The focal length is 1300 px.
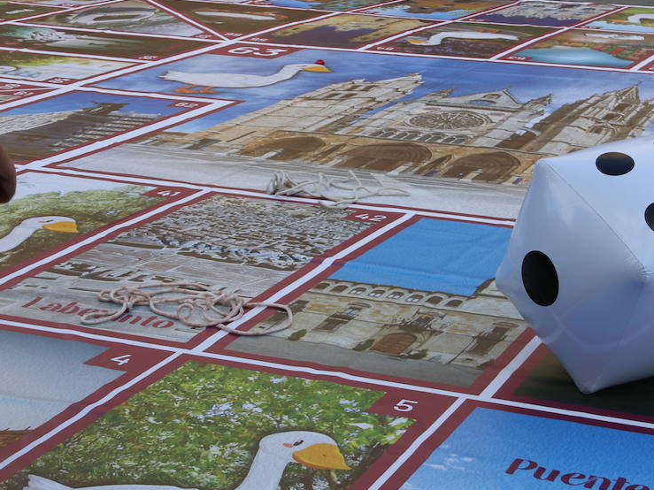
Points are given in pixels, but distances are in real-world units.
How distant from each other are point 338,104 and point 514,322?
3652 mm

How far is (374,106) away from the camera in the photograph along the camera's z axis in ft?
26.8

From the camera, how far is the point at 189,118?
312 inches

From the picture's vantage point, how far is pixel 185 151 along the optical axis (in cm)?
711

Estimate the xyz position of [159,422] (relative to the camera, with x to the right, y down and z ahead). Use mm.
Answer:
(-510, 543, 4038)

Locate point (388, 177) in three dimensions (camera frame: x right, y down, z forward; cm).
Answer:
(32, -34, 662)

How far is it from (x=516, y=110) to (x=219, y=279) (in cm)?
343

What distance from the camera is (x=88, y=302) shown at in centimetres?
500

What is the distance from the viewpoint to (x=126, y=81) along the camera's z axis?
8.92 metres

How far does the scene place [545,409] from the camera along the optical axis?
407 cm

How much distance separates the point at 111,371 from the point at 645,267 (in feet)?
5.93

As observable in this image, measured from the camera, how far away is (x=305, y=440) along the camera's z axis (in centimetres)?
392

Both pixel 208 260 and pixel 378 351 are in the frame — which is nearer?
pixel 378 351

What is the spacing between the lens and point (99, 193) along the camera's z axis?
639 cm

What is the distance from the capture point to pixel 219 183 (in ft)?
21.4

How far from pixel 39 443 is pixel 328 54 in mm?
6370

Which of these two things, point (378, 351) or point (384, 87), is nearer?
point (378, 351)

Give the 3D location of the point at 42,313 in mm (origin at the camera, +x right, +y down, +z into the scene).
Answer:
(-1049, 253, 4895)

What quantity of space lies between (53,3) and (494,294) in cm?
826

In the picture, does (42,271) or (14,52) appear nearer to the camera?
(42,271)

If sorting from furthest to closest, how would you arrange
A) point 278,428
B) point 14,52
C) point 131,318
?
point 14,52 > point 131,318 > point 278,428

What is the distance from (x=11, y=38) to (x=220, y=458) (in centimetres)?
737

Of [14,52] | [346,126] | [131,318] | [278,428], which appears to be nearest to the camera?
[278,428]
